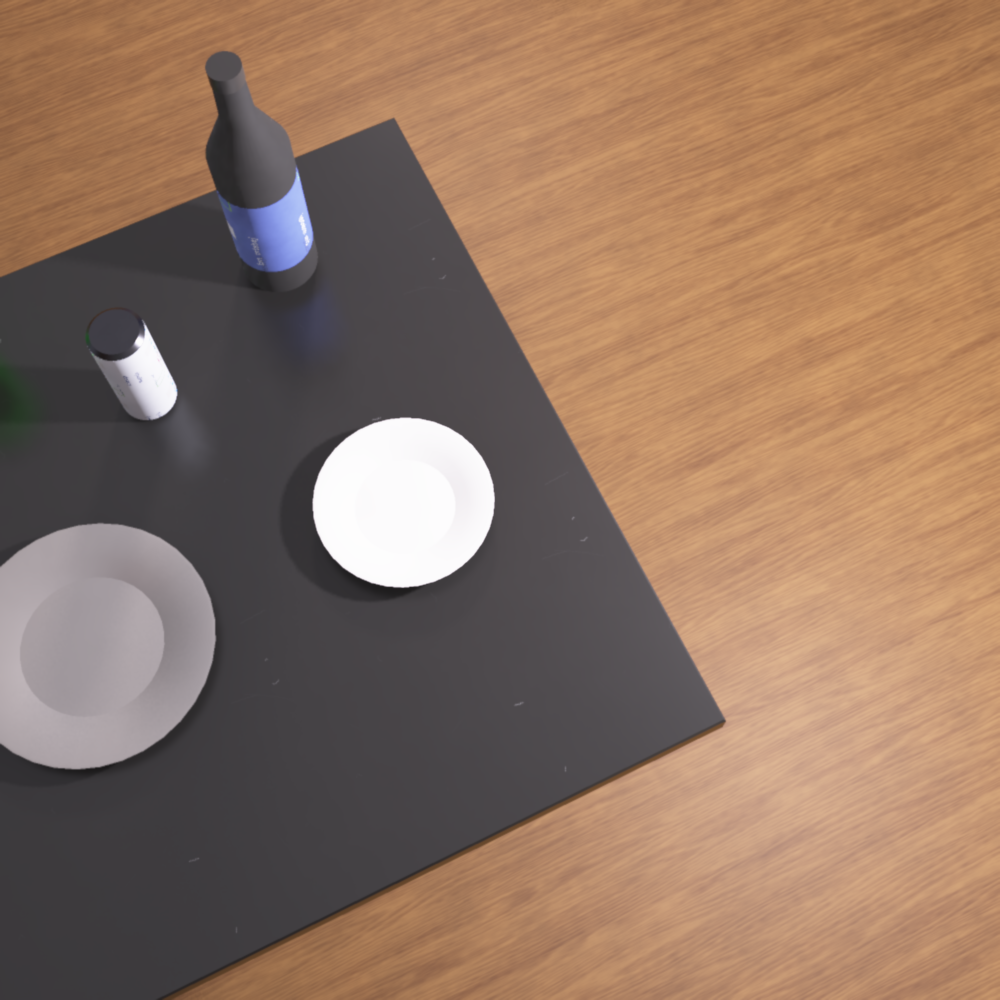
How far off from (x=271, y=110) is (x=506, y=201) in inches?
16.54

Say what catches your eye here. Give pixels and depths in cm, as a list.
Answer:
- bottle (257, 183): 125.5 cm

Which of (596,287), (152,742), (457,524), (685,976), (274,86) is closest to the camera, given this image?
(152,742)

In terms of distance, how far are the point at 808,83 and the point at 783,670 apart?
0.989 m

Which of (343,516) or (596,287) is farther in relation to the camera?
(596,287)

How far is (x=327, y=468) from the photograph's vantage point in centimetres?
133.8

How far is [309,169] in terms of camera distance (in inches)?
58.29

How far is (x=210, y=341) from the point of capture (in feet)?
4.622

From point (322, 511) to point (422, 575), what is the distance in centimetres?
11.3

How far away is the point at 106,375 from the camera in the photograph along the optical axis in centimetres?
129.7

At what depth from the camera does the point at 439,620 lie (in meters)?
1.303

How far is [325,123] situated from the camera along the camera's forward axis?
2317 mm

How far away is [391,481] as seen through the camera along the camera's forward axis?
134.8cm

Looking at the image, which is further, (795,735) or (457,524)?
(795,735)

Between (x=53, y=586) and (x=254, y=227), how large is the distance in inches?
14.87

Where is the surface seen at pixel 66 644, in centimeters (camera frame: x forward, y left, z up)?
(129.4, 39.2, -13.1)

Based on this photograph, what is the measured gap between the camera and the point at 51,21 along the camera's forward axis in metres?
2.397

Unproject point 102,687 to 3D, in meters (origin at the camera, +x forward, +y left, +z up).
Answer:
(1.279, 0.355, -0.168)
